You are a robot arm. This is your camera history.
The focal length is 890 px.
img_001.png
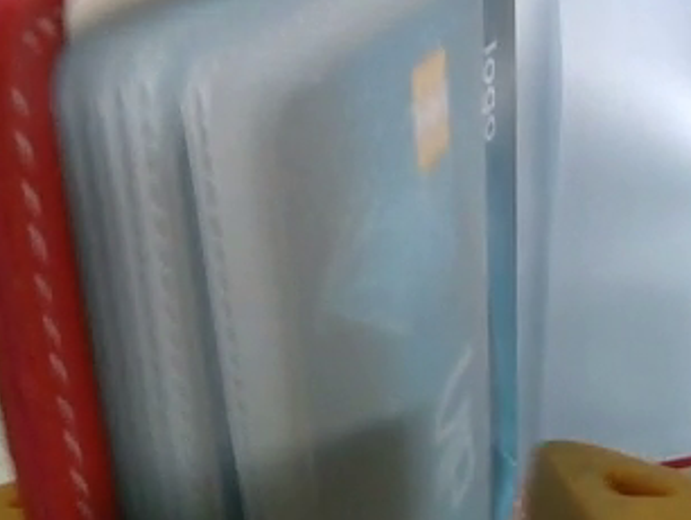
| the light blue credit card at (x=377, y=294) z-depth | 78 mm |
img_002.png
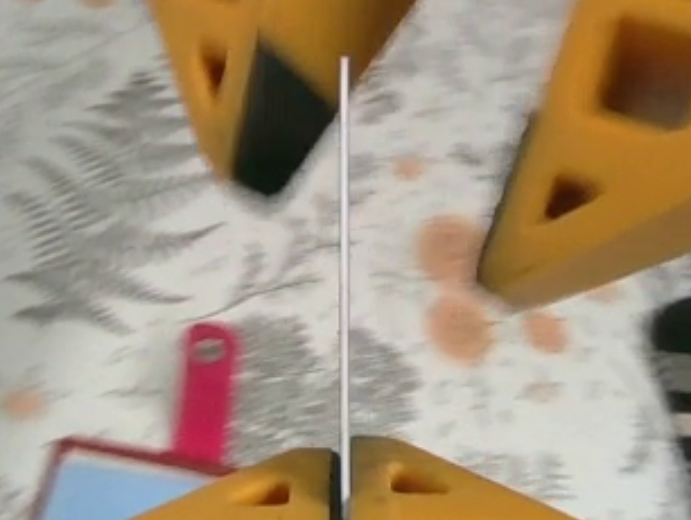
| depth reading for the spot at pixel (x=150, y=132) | 438 mm |
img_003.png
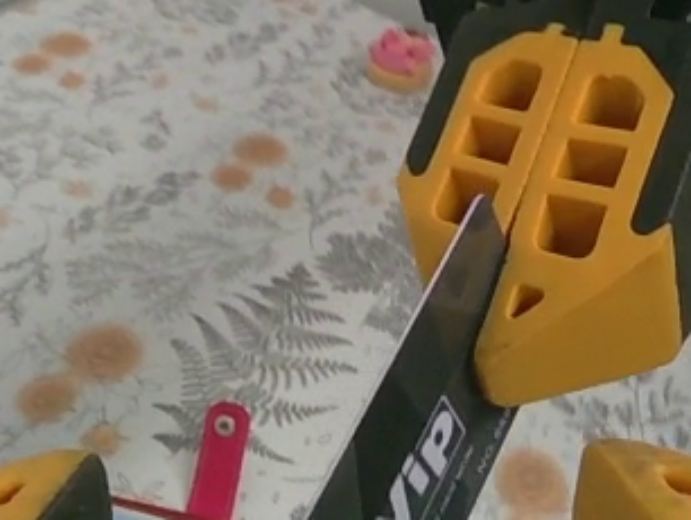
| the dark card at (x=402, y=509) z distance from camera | 143 mm |
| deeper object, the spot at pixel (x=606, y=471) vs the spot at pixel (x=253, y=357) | The spot at pixel (x=253, y=357) |
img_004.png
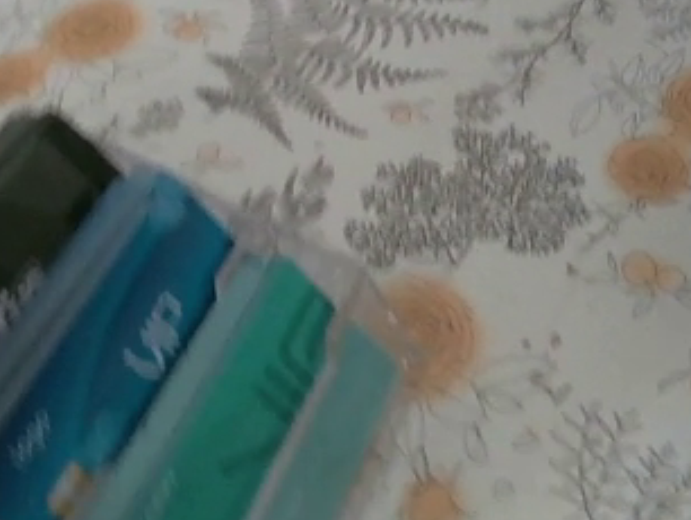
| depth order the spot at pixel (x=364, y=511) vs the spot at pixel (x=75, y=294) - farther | The spot at pixel (x=364, y=511) |
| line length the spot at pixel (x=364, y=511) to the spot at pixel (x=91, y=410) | 83 mm |
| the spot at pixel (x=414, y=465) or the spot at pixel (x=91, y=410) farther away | The spot at pixel (x=414, y=465) |
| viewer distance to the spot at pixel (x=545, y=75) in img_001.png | 121 mm |
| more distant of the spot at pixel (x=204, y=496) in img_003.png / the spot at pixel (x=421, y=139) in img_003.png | The spot at pixel (x=204, y=496) in img_003.png |
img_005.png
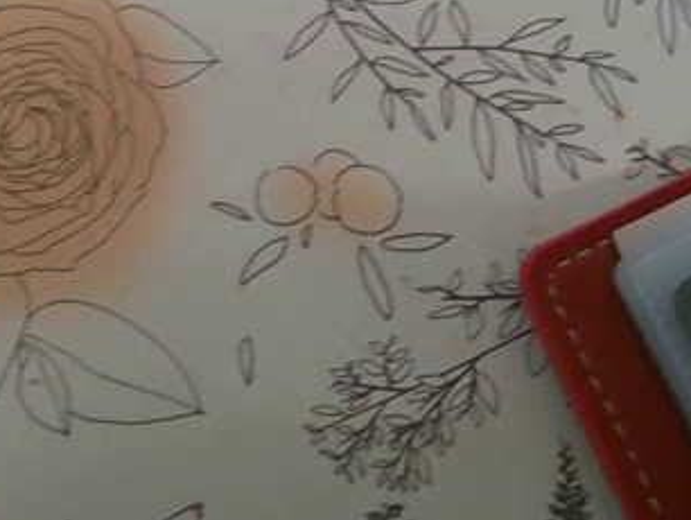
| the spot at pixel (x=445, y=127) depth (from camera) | 118 mm |
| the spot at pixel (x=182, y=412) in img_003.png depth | 472 mm |
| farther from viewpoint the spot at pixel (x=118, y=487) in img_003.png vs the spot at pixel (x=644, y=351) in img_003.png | The spot at pixel (x=118, y=487) in img_003.png |
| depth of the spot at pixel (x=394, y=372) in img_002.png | 380 mm |
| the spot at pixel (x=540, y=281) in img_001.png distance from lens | 133 mm |
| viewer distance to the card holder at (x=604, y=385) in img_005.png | 109 mm |
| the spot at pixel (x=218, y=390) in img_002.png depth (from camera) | 362 mm |
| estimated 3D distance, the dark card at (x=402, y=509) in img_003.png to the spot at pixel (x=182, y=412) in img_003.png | 345 mm |
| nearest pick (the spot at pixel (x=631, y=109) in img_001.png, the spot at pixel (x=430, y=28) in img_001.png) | The spot at pixel (x=430, y=28) in img_001.png |
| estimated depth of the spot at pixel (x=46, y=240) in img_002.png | 395 mm |
